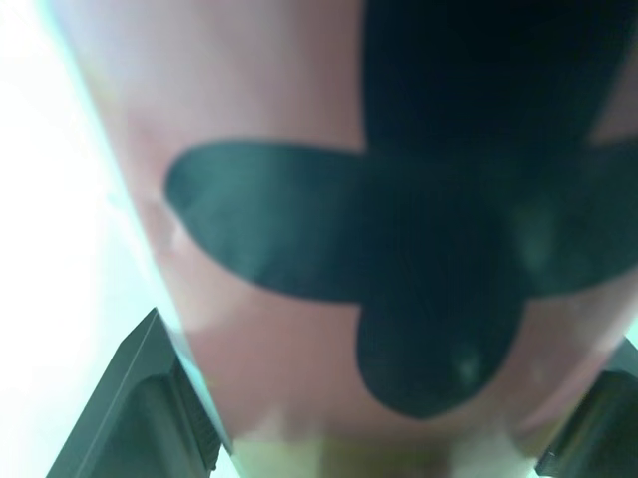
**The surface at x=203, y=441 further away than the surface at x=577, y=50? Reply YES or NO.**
YES

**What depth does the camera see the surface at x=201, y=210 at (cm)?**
6.0

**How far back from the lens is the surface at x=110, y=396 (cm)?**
6.3

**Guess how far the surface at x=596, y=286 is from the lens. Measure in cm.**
6.5

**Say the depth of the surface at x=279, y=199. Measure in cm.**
5.6

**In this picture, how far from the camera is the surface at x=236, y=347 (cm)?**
7.1

